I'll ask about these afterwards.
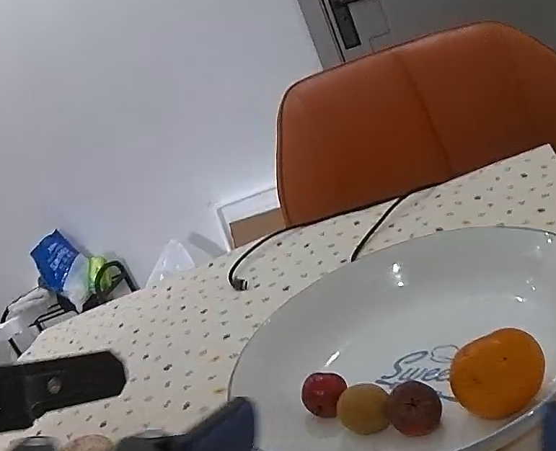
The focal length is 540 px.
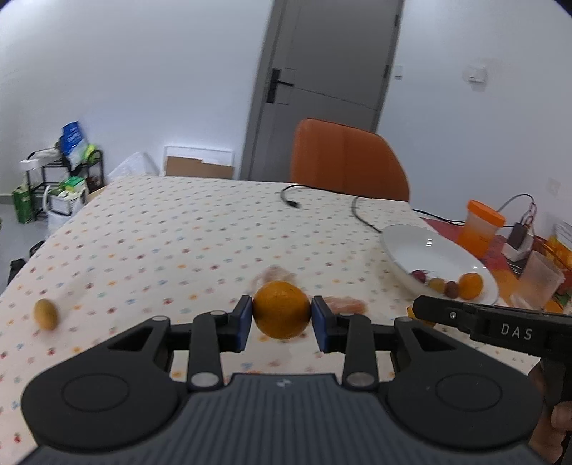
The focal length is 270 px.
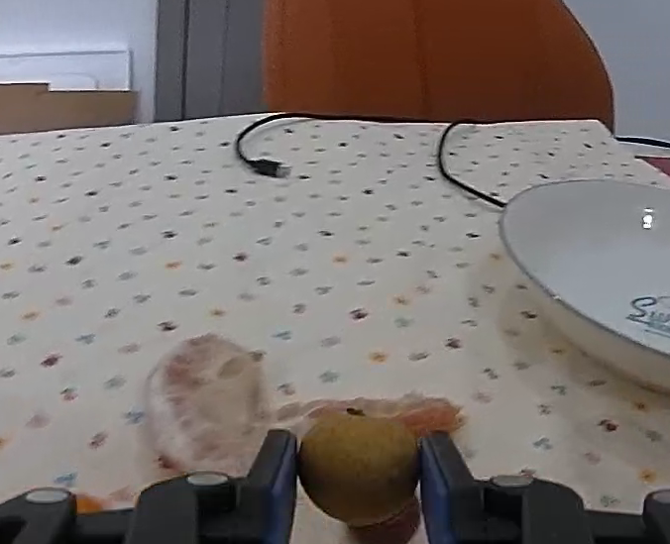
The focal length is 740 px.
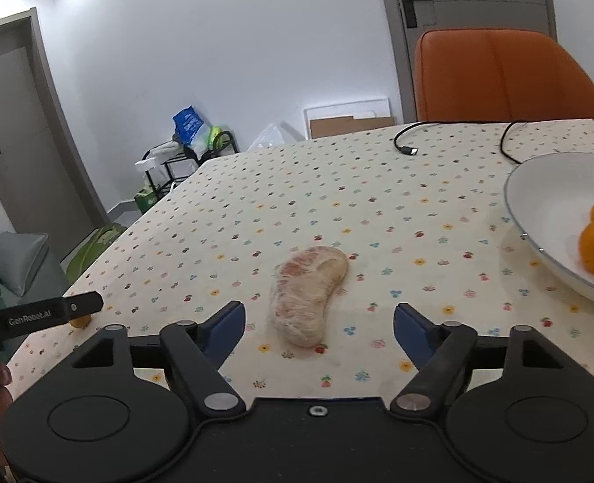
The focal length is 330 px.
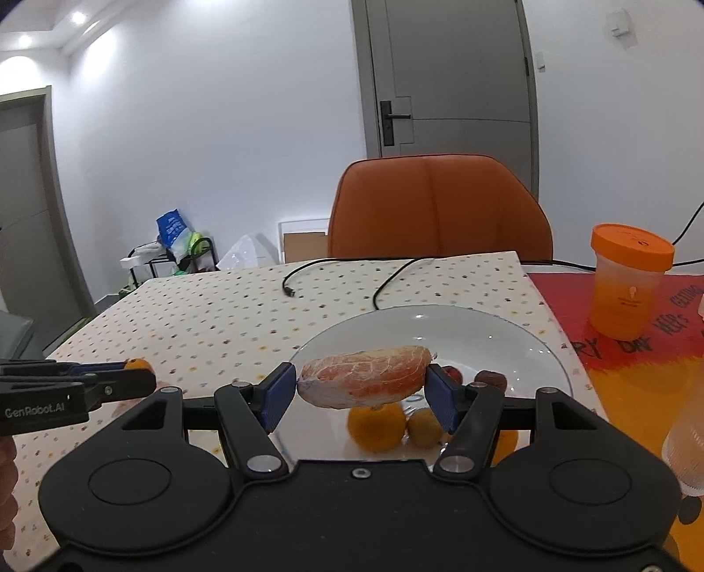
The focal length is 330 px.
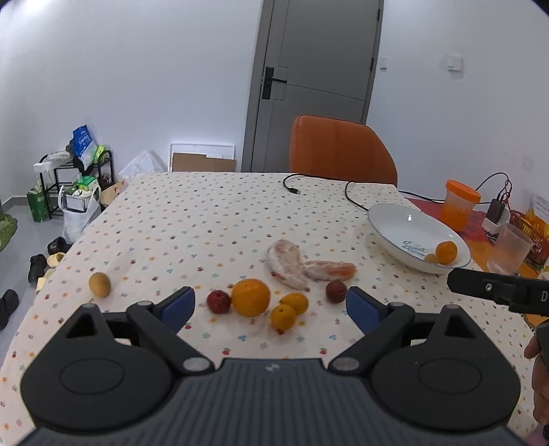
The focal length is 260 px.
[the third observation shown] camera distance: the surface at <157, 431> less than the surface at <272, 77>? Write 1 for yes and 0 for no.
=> 1
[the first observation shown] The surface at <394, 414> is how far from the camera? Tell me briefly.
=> It's 0.24 m away.
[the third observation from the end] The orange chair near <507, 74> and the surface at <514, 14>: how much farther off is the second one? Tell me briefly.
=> About 0.53 m further away.
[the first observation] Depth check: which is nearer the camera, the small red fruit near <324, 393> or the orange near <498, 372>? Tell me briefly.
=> The orange is the nearer one.
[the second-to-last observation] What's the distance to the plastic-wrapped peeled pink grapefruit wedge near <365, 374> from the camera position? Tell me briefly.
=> 0.12 m, roughly.
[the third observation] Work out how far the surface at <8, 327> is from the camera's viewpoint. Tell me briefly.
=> I'd estimate 0.32 m.
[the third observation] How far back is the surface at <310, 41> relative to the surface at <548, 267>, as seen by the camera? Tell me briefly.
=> It's 0.27 m farther away.
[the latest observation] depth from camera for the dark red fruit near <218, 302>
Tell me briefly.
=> It's roughly 0.24 m from the lens.
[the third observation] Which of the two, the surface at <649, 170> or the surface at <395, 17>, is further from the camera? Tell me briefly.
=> I'd go with the surface at <395, 17>.
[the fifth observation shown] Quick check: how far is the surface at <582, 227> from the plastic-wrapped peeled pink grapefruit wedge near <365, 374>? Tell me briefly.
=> Roughly 1.34 m in a straight line.
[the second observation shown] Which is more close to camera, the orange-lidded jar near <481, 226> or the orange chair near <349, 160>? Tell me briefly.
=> The orange-lidded jar is nearer the lens.
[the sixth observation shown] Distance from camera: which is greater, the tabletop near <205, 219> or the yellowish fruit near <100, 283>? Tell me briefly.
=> The tabletop sits farther back.
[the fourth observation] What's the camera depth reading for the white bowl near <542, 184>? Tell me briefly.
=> 0.23 m or so.
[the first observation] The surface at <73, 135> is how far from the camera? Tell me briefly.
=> The depth is 2.01 m.
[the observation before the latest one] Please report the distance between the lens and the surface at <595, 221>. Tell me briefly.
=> 0.98 m.
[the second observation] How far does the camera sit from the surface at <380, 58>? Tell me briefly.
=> 1.48 m.
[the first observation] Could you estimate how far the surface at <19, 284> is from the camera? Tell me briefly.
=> It's 2.32 m away.
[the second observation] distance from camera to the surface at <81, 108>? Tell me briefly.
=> Its depth is about 1.29 m.
